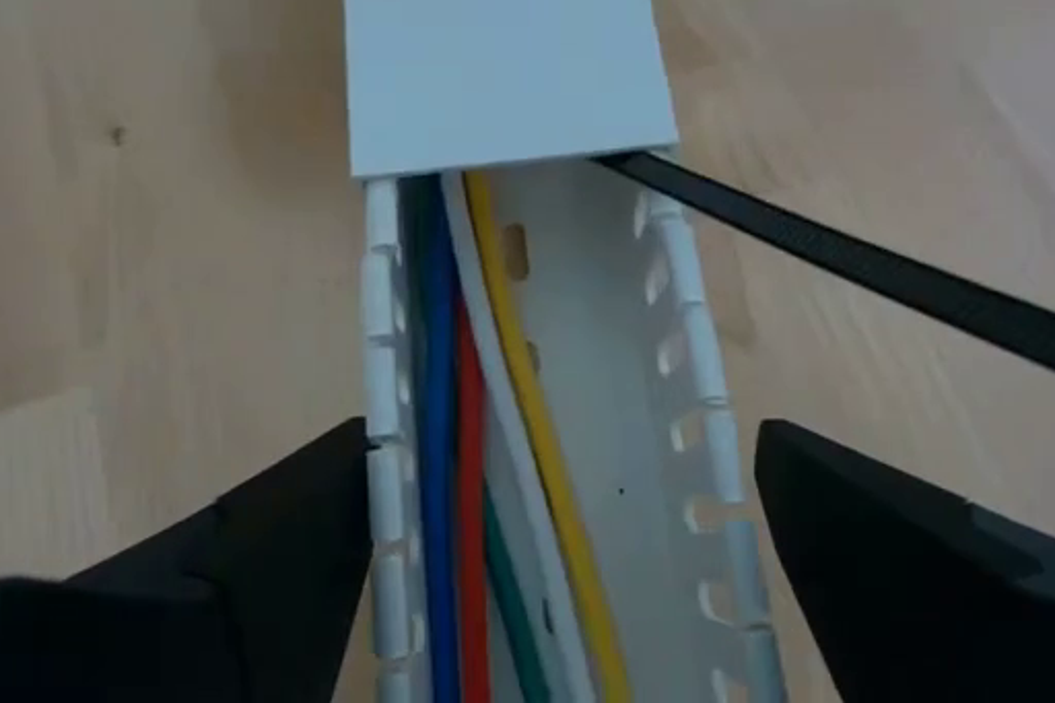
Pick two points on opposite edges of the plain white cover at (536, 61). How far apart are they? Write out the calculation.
True size ~ 5.0 cm
Edge pixels: (349, 69), (660, 57)
Size in the image = sqrt((660 - 349)**2 + (69 - 57)**2) = 311 px
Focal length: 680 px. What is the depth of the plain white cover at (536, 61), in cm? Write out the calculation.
Distance = focal length * true size / size in the image = 680 * 5.0 / 311 = 10.9 cm
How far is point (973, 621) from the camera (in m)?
0.063
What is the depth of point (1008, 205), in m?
0.150
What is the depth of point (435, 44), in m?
0.110
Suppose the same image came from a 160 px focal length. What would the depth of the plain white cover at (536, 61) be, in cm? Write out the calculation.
Distance = focal length * true size / size in the image = 160 * 5.0 / 311 = 2.6 cm
